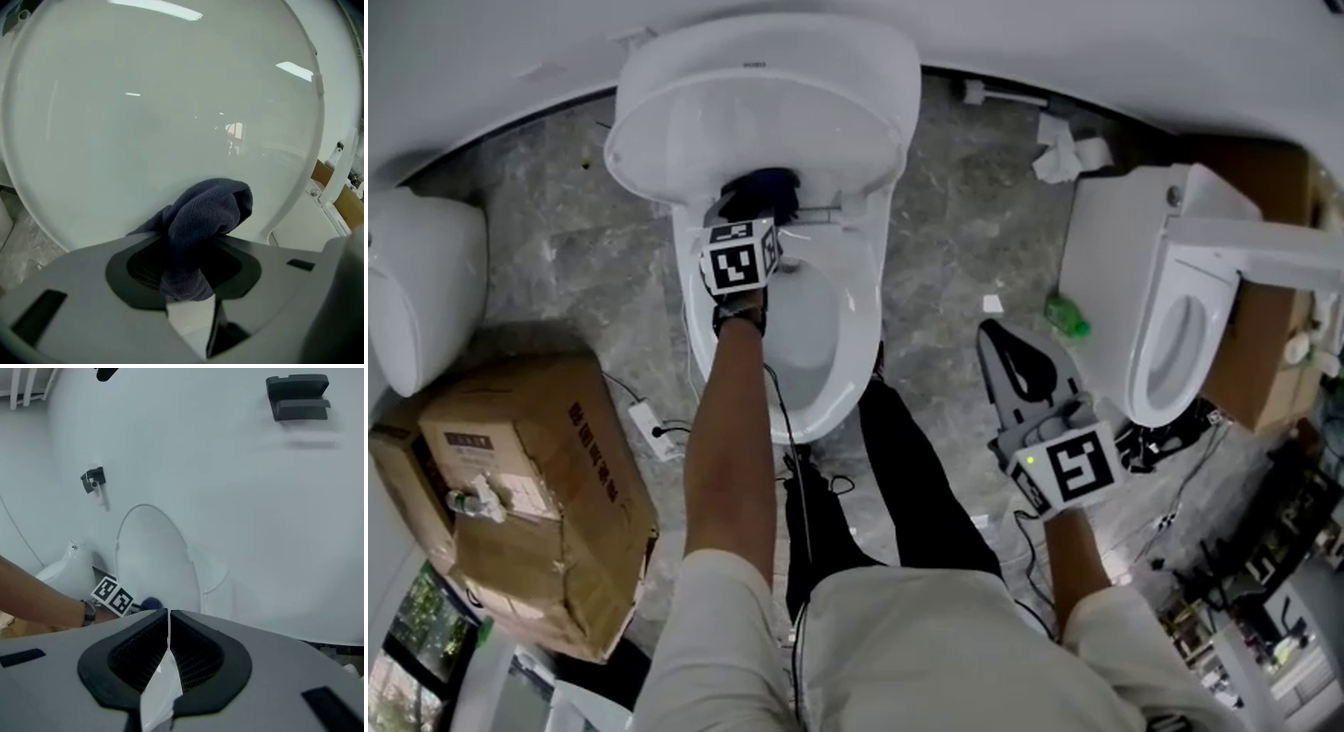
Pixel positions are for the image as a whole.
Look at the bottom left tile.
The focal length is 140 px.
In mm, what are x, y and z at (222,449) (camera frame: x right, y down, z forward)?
(142, -338, 402)

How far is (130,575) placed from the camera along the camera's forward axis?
19.79 inches

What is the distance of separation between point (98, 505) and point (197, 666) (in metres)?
1.18

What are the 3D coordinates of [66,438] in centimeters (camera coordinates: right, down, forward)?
(-106.8, -103.7, 81.5)

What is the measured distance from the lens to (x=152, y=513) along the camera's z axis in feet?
1.14

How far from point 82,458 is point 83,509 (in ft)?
1.58

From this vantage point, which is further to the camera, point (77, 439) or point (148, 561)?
point (77, 439)

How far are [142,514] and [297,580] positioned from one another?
2.018 feet

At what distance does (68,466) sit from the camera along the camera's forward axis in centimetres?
96.4

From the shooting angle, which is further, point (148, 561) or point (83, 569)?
point (83, 569)

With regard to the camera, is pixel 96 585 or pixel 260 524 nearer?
pixel 260 524

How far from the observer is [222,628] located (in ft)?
0.27

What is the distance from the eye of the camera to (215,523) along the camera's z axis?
21.57 inches

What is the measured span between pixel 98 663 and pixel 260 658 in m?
0.07

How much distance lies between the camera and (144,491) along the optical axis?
25.97 inches

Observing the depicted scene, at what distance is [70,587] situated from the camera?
1027 mm

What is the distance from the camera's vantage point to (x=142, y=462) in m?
0.58
